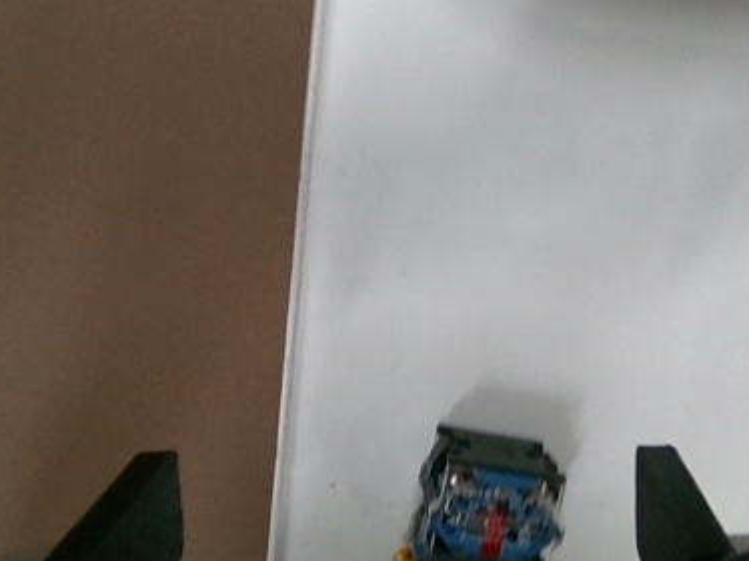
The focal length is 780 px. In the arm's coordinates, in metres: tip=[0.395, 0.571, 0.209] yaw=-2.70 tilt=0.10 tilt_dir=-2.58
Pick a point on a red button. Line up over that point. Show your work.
Red button: pixel (489, 521)
Where the gripper would land: (399, 360)
Offset right in the image ≈ 0.024 m
Offset up in the image ≈ -0.045 m
Image right, in the arm's axes = (cos(yaw), sin(yaw)) = (cos(-2.70), sin(-2.70)) = (-0.904, -0.427)
Image up, in the arm's axes = (-sin(yaw), cos(yaw)) = (0.427, -0.904)
Move = offset right * image right + offset up * image up = 0.024 * (-0.904, -0.427) + (-0.045) * (0.427, -0.904) = (-0.041, 0.030) m
New position = tip + move = (0.395, 0.571) + (-0.041, 0.030) = (0.354, 0.601) m
Distance to move = sqrt((-0.041)^2 + 0.030^2) = 0.051 m
Lined up already (within 0.02 m)? 0.051 >= 0.02, so no
